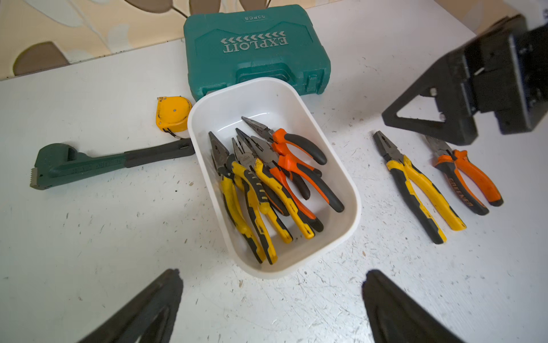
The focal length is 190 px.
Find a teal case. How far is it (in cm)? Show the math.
Pixel: (242, 47)
Endpoints: (187, 60), (323, 47)
Span in the image = sqrt((323 - 187)**2 + (60 - 47)**2) = 137 px
Real span ~ 23.8 cm
Distance = focal length * real span / span in the image = 190 * 23.8 / 137 = 33.0 cm
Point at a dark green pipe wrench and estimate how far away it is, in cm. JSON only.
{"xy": [63, 166], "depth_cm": 27.2}
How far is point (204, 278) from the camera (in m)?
0.24
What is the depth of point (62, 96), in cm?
34.5
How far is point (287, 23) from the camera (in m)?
0.37
